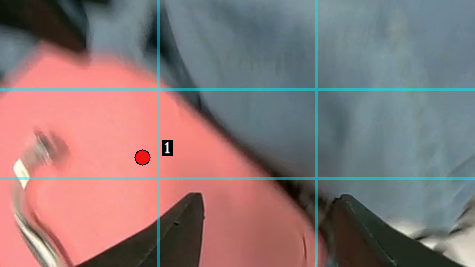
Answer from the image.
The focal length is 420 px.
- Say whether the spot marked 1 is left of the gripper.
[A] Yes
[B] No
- [A]
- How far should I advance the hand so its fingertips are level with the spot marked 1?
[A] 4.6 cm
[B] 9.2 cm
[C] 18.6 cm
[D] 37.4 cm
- [A]
